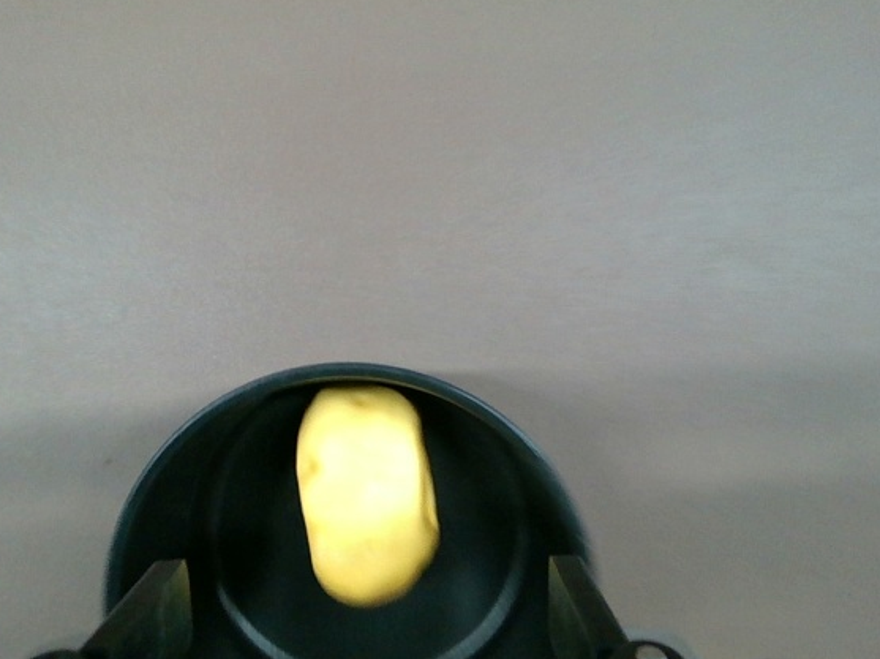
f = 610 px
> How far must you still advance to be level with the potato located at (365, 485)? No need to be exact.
3 inches.
